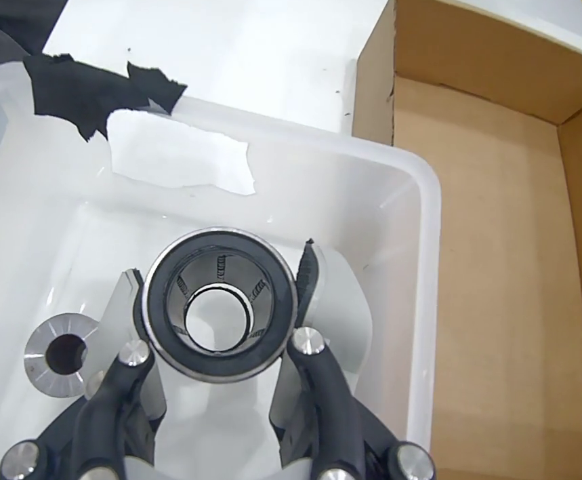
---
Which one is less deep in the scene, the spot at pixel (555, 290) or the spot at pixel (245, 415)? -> The spot at pixel (245, 415).
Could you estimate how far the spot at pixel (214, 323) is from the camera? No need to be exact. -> Around 20cm.
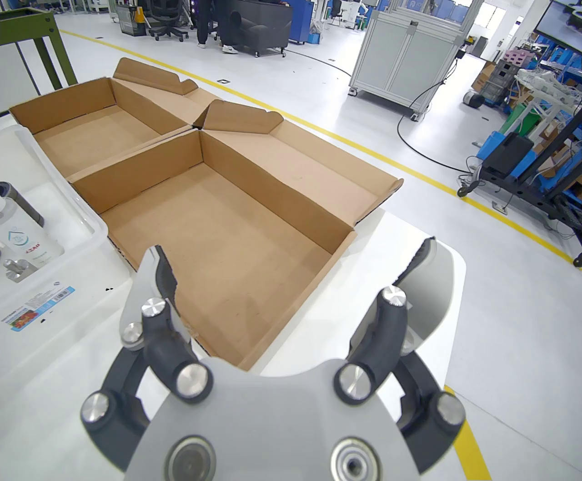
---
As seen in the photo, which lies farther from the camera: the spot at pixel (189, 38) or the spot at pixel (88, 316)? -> The spot at pixel (189, 38).
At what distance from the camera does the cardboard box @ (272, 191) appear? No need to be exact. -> Around 36cm.
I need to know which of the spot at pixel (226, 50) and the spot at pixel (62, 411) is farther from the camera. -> The spot at pixel (226, 50).
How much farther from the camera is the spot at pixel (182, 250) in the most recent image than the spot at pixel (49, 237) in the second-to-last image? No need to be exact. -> 13cm.
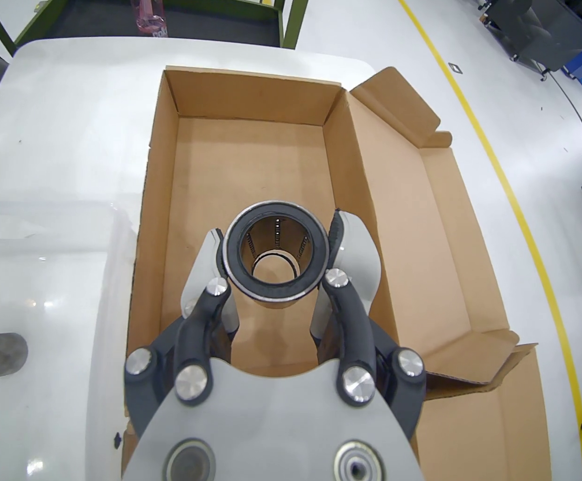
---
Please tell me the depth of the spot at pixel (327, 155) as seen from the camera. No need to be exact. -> Around 31cm.
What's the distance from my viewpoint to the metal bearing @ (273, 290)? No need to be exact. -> Around 10cm.
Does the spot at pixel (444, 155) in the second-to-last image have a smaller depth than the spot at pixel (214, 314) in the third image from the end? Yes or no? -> No.
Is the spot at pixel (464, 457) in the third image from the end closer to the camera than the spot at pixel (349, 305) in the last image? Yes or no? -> No.
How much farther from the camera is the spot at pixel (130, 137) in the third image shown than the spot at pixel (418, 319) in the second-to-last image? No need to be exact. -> 18cm.
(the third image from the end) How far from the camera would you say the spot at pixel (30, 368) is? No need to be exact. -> Around 12cm.
